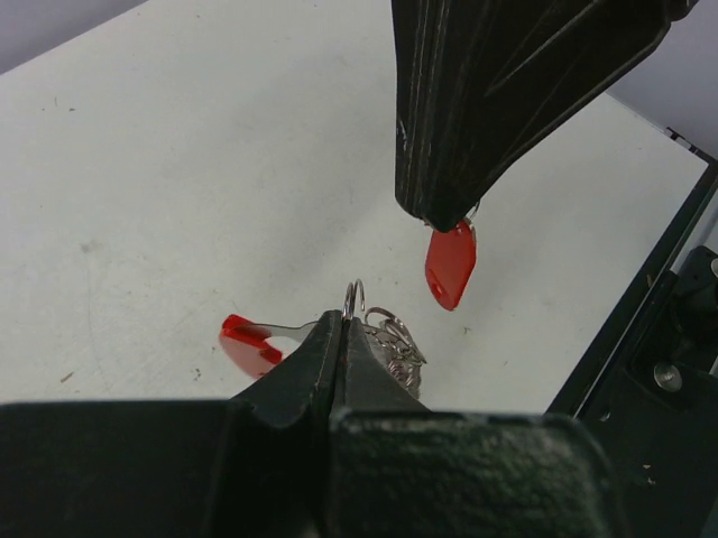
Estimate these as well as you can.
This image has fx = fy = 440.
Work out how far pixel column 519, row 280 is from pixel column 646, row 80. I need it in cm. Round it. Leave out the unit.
39

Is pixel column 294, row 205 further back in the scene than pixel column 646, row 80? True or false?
false

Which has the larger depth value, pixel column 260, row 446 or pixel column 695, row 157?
pixel column 695, row 157

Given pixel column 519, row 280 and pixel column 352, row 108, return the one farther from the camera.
pixel column 352, row 108

